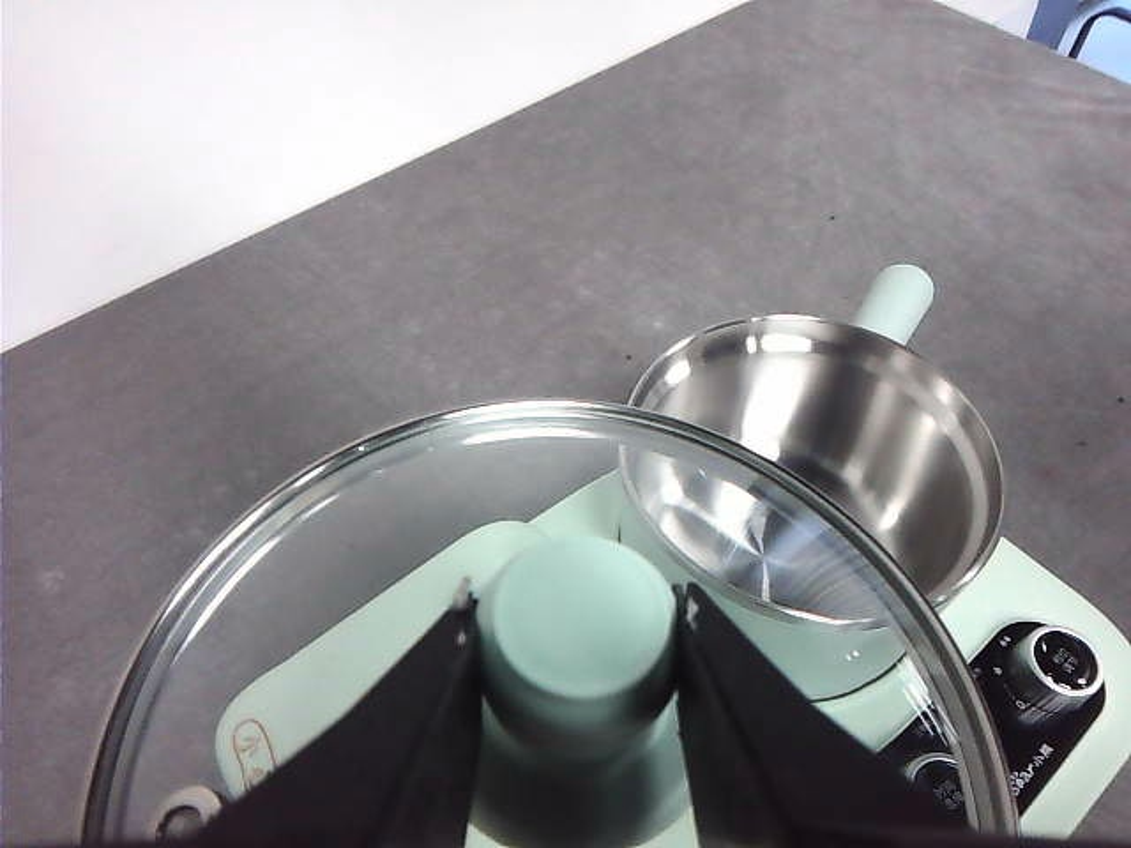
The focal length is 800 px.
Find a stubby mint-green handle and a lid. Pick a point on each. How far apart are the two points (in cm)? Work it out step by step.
Stubby mint-green handle: at (902, 292), depth ≈ 42.7 cm
Lid: at (320, 587), depth ≈ 16.4 cm
Offset in the image plane ≈ 24.7 cm
Depth offset = 42.7 - 16.4 = 26.3 cm
Straight-line distance = √(offset in the image plane² + depth offset²) = √(24.7² + 26.3²) = 36.1 cm
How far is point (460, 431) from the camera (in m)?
0.18
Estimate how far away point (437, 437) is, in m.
0.18
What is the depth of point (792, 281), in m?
0.60
